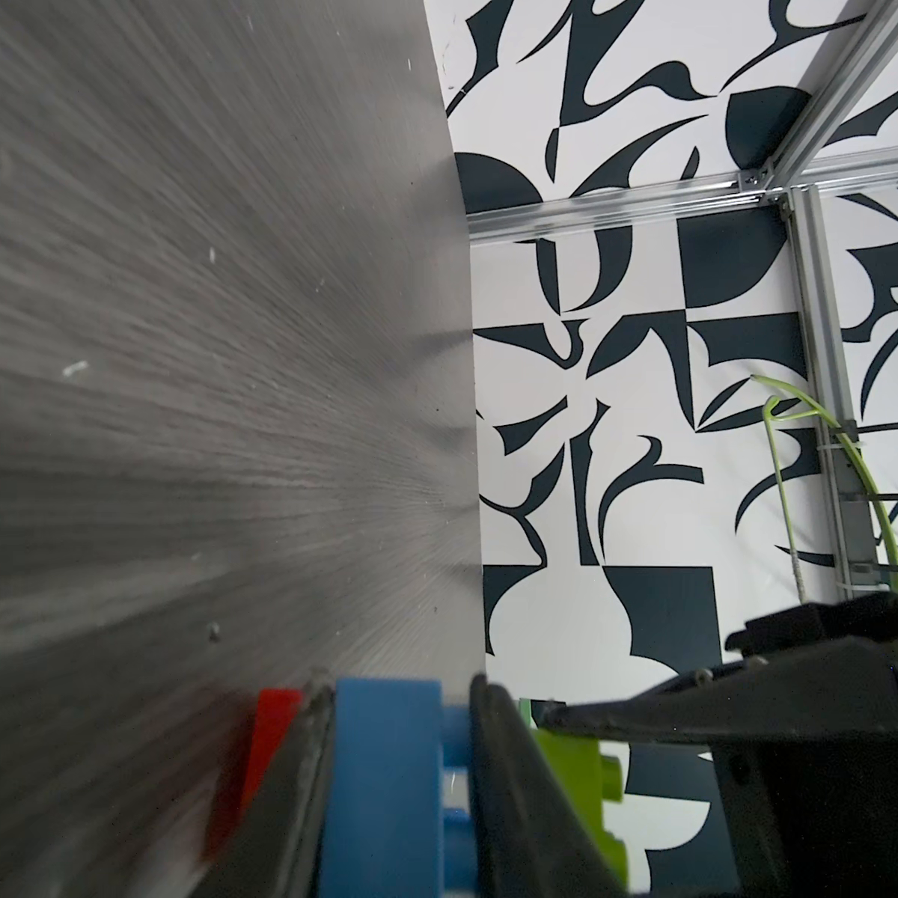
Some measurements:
**Give me the range from the camera to the long blue studded brick. [meters]**
0.072 m

